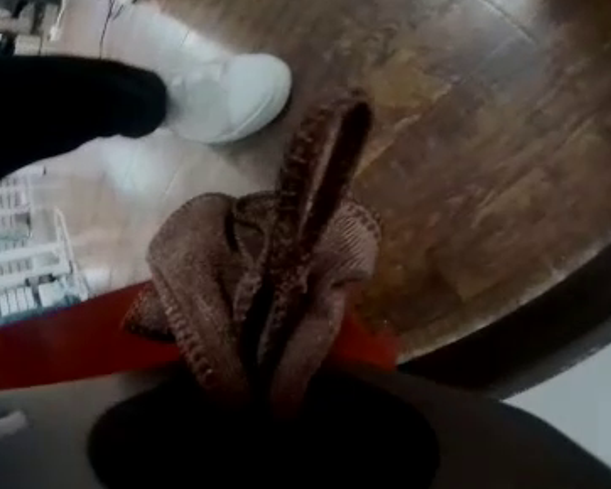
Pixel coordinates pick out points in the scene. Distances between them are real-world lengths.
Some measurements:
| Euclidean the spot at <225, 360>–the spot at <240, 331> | 12 mm |
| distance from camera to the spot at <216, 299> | 92 mm |
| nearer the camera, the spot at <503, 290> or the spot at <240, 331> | the spot at <240, 331> |
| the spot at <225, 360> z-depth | 83 mm |
